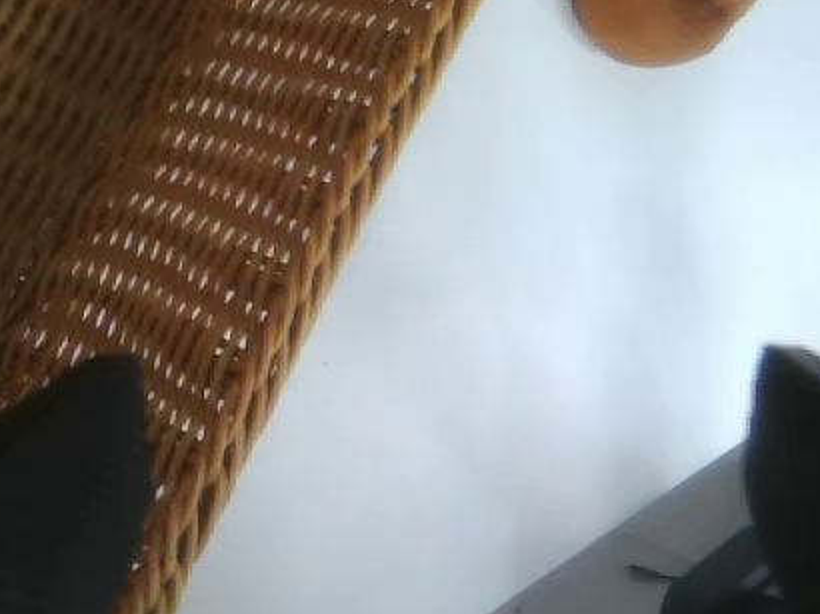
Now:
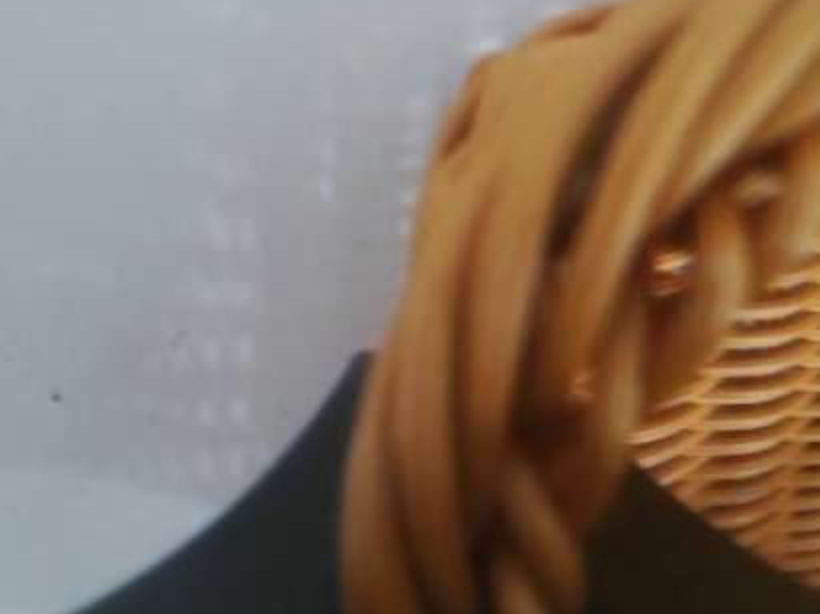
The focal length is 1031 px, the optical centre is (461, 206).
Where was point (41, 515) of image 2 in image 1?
out of view
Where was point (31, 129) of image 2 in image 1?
out of view
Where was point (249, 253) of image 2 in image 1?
out of view
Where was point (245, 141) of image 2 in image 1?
out of view
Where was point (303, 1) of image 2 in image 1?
out of view
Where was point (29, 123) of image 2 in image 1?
out of view
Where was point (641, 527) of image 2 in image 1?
on the gripper
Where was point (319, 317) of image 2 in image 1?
out of view
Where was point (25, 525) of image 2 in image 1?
out of view
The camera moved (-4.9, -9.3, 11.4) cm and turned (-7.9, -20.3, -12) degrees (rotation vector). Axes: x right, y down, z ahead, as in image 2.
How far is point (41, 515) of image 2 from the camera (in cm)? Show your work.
In image 1: out of view, so can't triangulate
Depth ≈ 16.9 cm
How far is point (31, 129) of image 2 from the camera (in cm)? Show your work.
In image 1: out of view, so can't triangulate
Depth ≈ 14.5 cm
